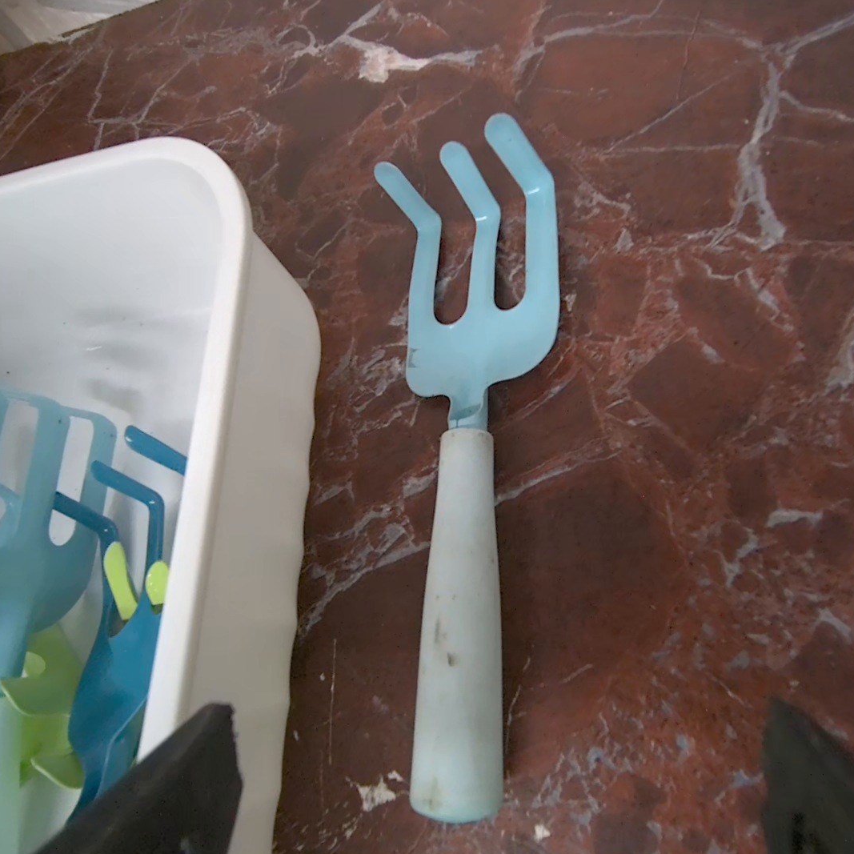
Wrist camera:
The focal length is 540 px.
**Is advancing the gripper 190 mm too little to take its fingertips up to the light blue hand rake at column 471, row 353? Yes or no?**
No

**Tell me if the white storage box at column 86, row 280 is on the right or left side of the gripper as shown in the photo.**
left

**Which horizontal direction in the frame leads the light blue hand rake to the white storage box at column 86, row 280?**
left

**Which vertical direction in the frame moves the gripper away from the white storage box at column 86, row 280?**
down

